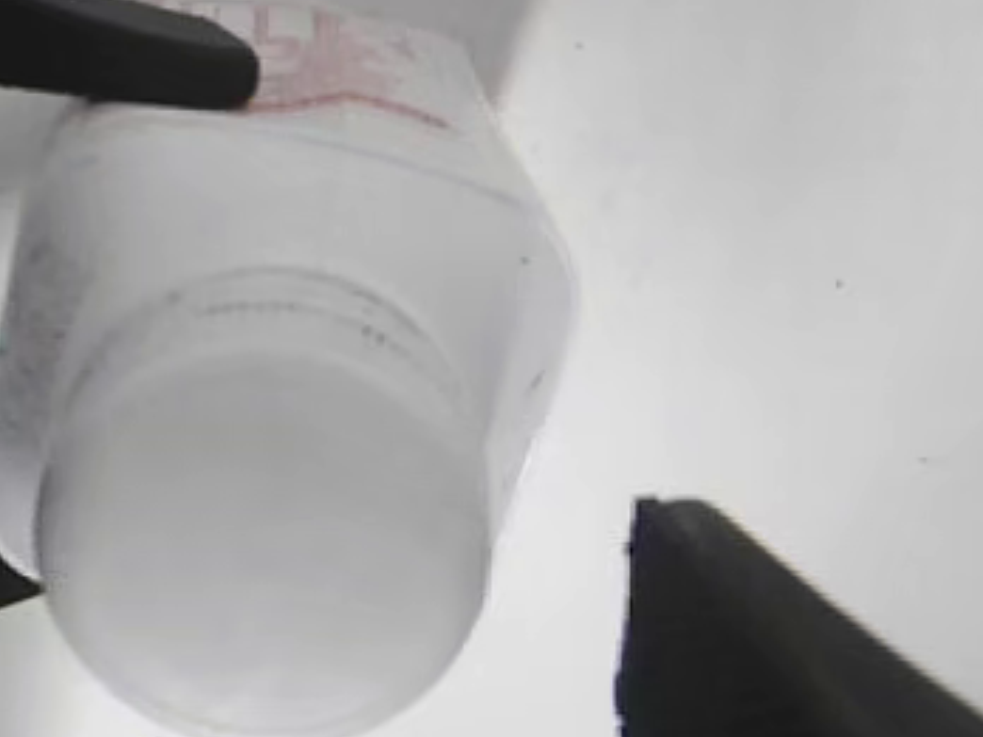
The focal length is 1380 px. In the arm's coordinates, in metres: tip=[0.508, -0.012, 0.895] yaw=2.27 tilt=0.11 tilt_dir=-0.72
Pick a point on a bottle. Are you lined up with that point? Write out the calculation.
Bottle: pixel (283, 331)
Where the gripper would land: (287, 606)
Offset right in the picture ≈ -0.001 m
Offset up in the picture ≈ 0.024 m
Picture right, in the arm's axes = (cos(yaw), sin(yaw)) = (cos(2.27), sin(2.27)) = (-0.644, 0.765)
Picture up, in the arm's axes = (-sin(yaw), cos(yaw)) = (-0.765, -0.644)
Move = offset right × picture right + offset up × picture up = -0.001 × (-0.644, 0.765) + 0.024 × (-0.765, -0.644) = (-0.018, -0.016) m
New position = tip + move = (0.508, -0.012) + (-0.018, -0.016) = (0.490, -0.028) m
Distance to move = √((-0.018)² + (-0.016)²) = 0.024 m
Lined up (within 0.02 m)? 0.024 ≥ 0.02, so no
